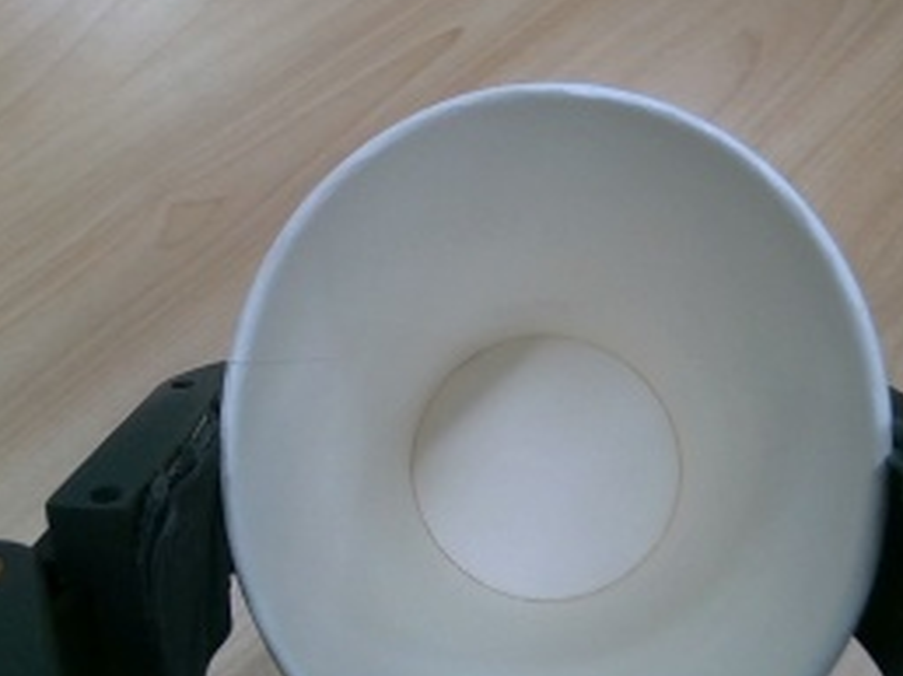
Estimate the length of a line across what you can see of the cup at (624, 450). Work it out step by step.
Real span ≈ 7.2 cm
Edges: (225, 450), (887, 450)
Span in pixels = 887 - 225 = 662 px
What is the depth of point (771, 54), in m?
0.240
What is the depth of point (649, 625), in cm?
9.8
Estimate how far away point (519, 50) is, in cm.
23.4
